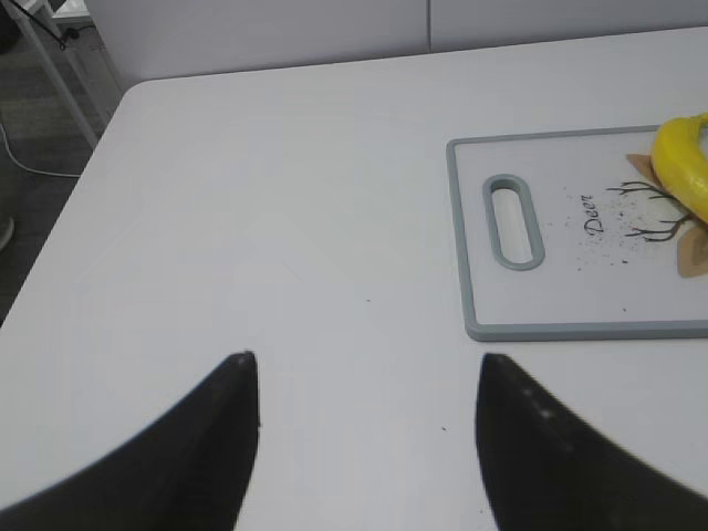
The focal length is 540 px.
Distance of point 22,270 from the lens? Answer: 1.536 m
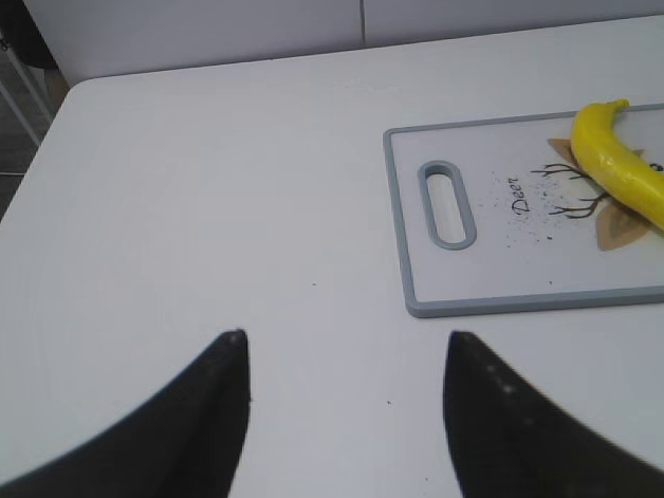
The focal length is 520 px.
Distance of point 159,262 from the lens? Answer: 0.463 m
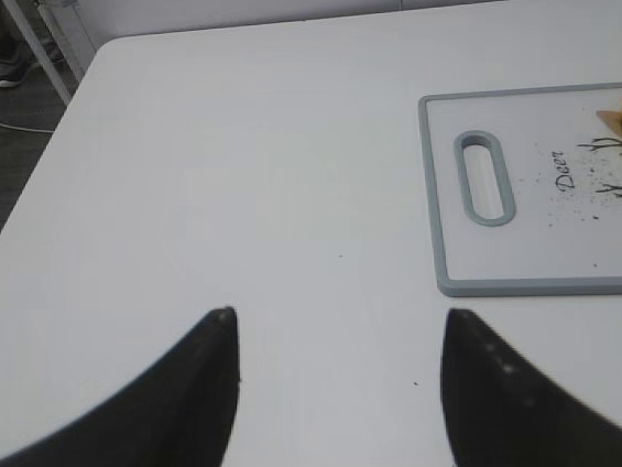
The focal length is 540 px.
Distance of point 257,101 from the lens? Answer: 0.573 m
